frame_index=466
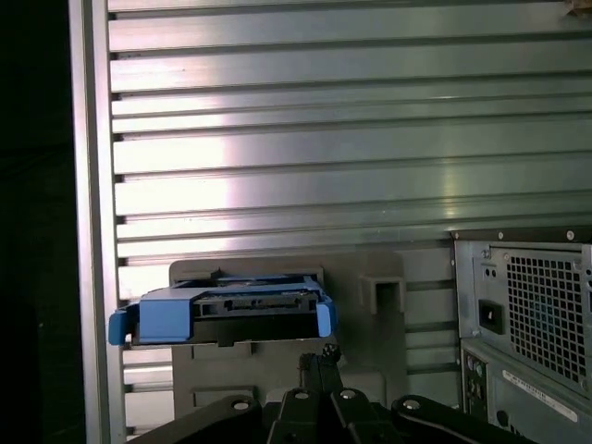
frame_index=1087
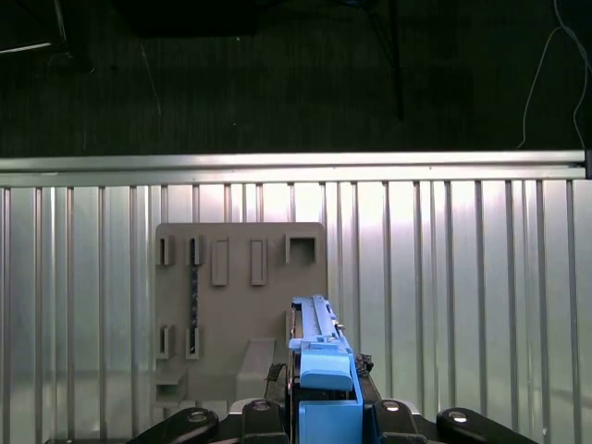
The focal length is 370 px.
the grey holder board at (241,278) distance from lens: 17.5 in
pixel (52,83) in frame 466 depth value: 45.2 in
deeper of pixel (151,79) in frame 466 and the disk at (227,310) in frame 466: Pixel (151,79) in frame 466
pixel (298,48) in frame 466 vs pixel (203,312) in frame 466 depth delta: 6.4 in
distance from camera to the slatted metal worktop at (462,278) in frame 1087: 18.1 in
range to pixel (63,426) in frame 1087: 17.6 in
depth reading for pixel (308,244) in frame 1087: 17.6 in
